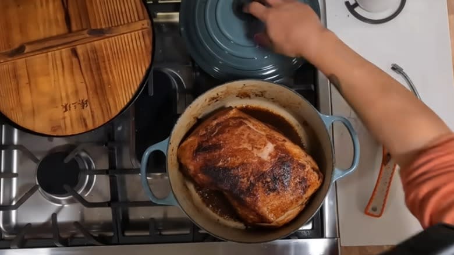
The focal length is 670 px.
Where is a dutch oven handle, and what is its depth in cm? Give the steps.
Location: (355, 145)
Edges: (339, 116), (349, 173)
Apparent span = √((349 − 339)² + (173 − 116)²) = 58 px
Actual span ≈ 9.3 cm
Distance = focal length × actual span / apparent span = 670 × 9.3 / 58 = 107.4 cm
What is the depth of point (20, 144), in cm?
121.2
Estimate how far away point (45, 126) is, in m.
1.12
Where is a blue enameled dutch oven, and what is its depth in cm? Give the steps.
Location: (268, 102)
Edges: (145, 190), (348, 121)
Apparent span = √((348 − 145)² + (190 − 121)²) = 214 px
Actual span ≈ 36.2 cm
Distance = focal length × actual span / apparent span = 670 × 36.2 / 214 = 113.3 cm
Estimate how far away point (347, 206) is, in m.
1.19
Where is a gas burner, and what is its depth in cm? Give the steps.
Location: (64, 174)
Edges: (42, 194), (88, 154)
Apparent span = √((88 − 42)² + (194 − 154)²) = 61 px
Actual span ≈ 10.8 cm
Distance = focal length × actual span / apparent span = 670 × 10.8 / 61 = 118.6 cm
